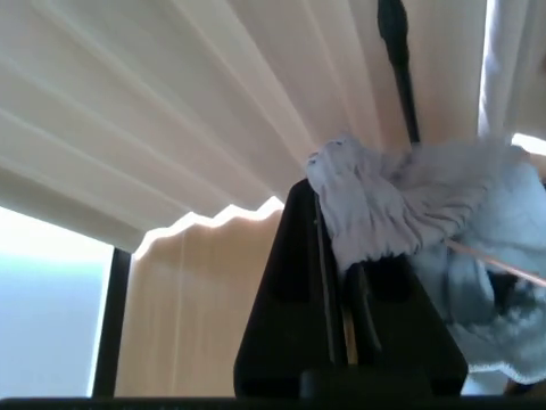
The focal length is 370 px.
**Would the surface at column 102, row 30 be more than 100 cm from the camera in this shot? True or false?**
false

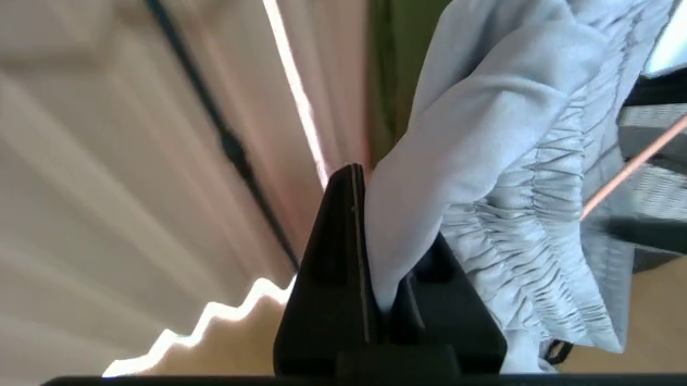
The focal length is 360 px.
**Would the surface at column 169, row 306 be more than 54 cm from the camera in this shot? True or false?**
true

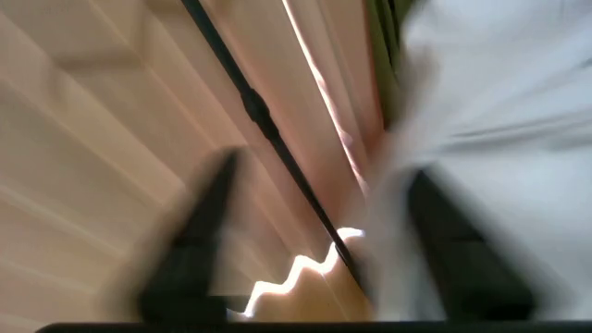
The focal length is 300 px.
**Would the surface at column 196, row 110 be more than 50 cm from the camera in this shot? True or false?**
true

